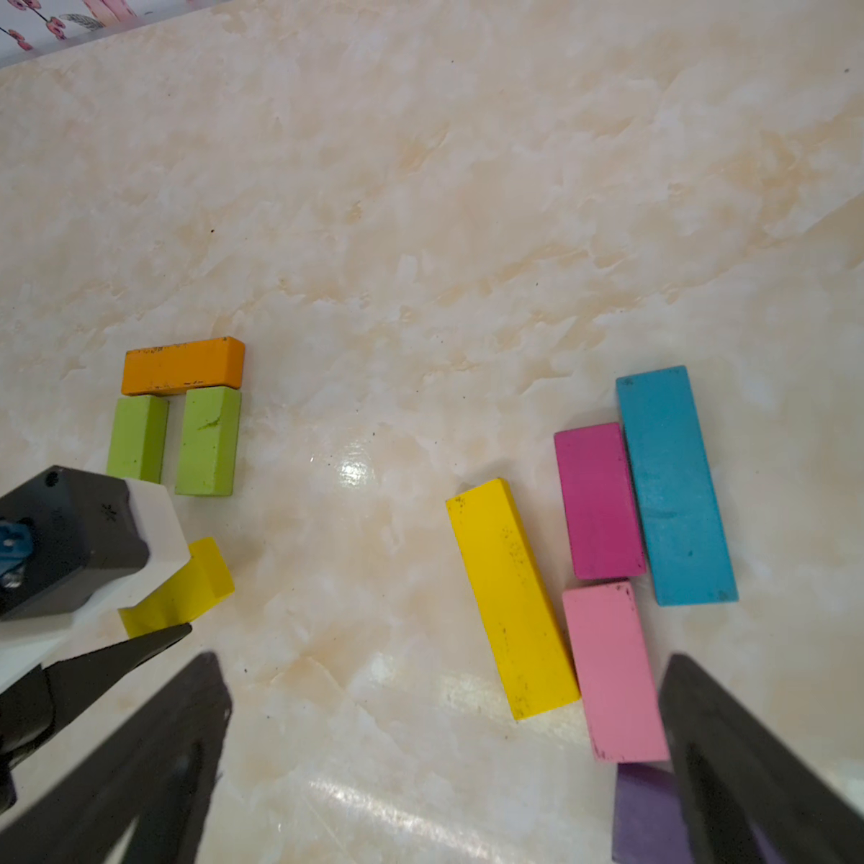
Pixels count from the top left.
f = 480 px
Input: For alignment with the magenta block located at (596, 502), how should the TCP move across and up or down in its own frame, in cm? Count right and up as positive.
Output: (6.2, -3.7)
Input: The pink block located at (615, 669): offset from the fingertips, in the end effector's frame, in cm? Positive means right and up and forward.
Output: (6.5, -8.3, 7.0)
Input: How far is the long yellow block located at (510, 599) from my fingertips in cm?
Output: 12.4
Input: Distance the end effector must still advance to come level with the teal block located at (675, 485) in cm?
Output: 10.7
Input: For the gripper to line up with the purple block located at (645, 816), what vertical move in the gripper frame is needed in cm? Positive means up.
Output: -11.9
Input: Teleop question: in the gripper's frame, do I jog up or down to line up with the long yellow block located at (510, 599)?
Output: down
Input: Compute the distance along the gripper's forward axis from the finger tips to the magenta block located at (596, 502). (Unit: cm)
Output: 11.1
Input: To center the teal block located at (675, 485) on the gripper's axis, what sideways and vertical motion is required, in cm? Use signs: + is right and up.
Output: (9.2, -2.6)
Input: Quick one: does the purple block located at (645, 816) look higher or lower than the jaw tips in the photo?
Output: lower
